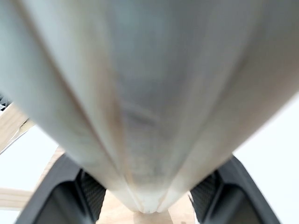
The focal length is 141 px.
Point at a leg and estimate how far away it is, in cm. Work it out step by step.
Position in the image: (140, 93)
Edge pixels: (19, 106), (281, 106)
Span in the image = 281 − 19 = 262 px
Physical span ≈ 7.4 cm
Depth = focal length × physical span ÷ span in the image = 141 × 7.4 ÷ 262 = 4.0 cm
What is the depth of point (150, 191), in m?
0.067
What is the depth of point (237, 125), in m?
0.043
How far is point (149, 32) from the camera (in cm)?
3.2
